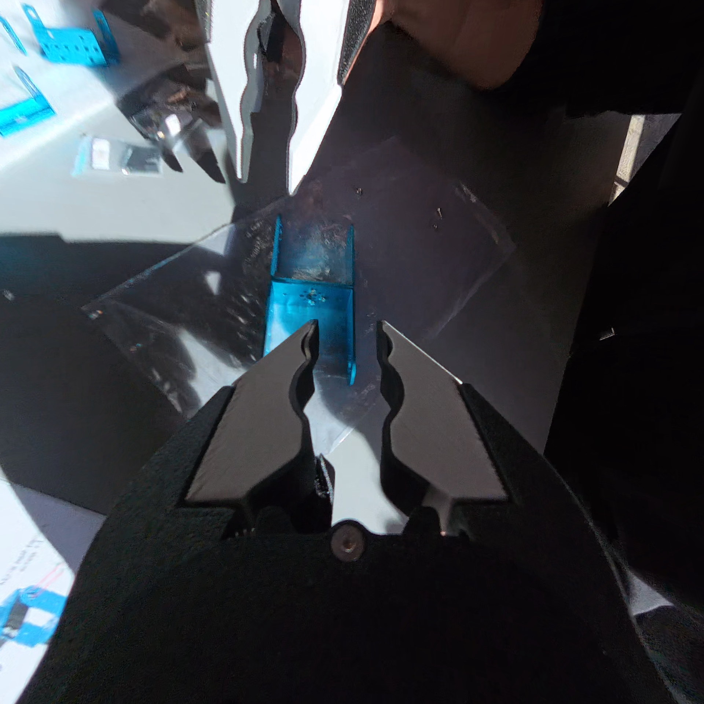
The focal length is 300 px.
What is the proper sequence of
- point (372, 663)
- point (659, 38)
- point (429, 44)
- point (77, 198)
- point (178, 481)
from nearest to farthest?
point (372, 663)
point (178, 481)
point (77, 198)
point (659, 38)
point (429, 44)

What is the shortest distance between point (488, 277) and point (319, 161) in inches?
7.45

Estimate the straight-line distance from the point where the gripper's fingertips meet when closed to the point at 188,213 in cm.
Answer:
17.6

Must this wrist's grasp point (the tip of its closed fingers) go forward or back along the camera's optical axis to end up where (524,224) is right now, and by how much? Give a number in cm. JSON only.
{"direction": "forward", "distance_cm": 14.1}

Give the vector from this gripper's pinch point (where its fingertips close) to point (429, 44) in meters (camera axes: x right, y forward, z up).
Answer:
(0.089, 0.186, 0.338)

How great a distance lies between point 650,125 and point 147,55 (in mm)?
1493

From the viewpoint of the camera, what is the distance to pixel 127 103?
26.2 centimetres

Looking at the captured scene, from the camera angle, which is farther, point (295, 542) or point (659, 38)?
point (659, 38)

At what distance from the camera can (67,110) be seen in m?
0.24

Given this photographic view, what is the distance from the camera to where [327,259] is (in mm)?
236

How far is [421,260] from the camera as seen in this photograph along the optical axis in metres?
0.25

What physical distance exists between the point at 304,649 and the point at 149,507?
41 millimetres

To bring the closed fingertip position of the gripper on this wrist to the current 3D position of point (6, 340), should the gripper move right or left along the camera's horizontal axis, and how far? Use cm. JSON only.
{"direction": "left", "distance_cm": 20.3}

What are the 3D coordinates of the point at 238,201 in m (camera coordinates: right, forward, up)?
(-0.094, 0.243, 0.124)

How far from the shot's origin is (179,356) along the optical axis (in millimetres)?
188

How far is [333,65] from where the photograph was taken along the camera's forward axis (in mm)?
165

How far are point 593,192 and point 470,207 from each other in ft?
0.56

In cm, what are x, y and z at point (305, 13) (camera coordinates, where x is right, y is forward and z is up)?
(-2.5, 15.6, 17.8)

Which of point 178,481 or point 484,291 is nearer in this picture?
point 178,481

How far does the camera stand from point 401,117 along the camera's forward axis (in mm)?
326

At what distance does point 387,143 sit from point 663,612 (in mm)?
679

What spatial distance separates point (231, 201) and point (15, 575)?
25.6 centimetres

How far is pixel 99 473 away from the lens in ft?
0.51

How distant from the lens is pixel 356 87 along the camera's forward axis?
0.33 meters

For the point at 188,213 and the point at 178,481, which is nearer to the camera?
the point at 178,481

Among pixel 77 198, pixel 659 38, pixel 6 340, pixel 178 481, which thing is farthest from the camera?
pixel 659 38

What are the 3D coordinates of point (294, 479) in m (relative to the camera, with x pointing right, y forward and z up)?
(-0.013, 0.069, -0.030)
